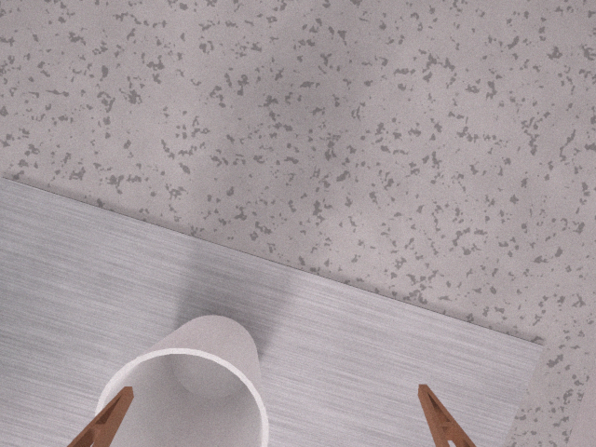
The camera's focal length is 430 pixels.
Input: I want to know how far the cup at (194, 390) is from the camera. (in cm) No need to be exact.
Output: 31 centimeters from the camera.
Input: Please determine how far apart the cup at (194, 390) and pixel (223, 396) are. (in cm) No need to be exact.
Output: 2 centimeters or so.
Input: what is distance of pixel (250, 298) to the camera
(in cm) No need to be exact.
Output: Looks like 30 centimeters.
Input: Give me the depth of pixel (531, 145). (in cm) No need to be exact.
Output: About 29 centimeters from the camera.
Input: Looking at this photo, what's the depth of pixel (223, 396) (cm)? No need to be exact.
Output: Close to 31 centimeters.
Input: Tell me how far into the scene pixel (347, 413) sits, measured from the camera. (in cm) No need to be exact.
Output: 32 centimeters from the camera.
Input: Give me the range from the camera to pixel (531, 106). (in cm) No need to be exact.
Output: That's 29 centimeters.
